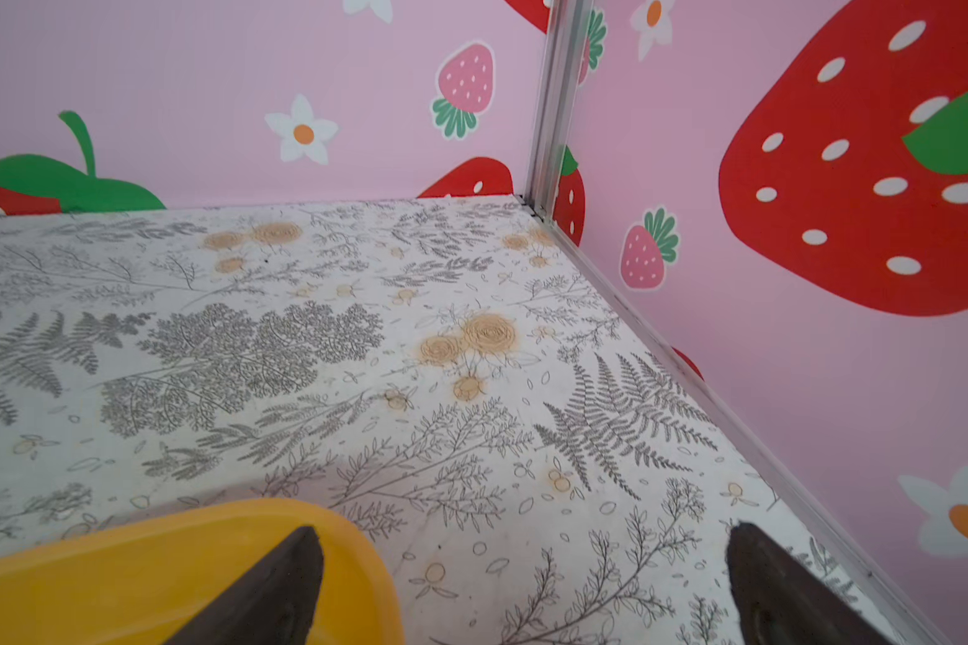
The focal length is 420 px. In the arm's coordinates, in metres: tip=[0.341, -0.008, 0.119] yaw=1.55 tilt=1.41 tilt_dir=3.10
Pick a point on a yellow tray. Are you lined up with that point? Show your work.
Yellow tray: pixel (50, 618)
Going straight down, the gripper lands: below the picture
Offset right in the picture ≈ -0.134 m
Offset up in the picture ≈ 0.005 m
Picture right, in the arm's axes = (cos(yaw), sin(yaw)) = (cos(1.55), sin(1.55)) = (0.021, 1.000)
Picture up, in the arm's axes = (-sin(yaw), cos(yaw)) = (-1.000, 0.021)
Move = offset right × picture right + offset up × picture up = -0.134 × (0.021, 1.000) + 0.005 × (-1.000, 0.021) = (-0.008, -0.134) m
Goal = tip + move = (0.341, -0.008) + (-0.008, -0.134) = (0.333, -0.142) m
Length of the move = √((-0.008)² + (-0.134)²) = 0.134 m
Lined up (within 0.02 m)? 0.134 ≥ 0.02, so no
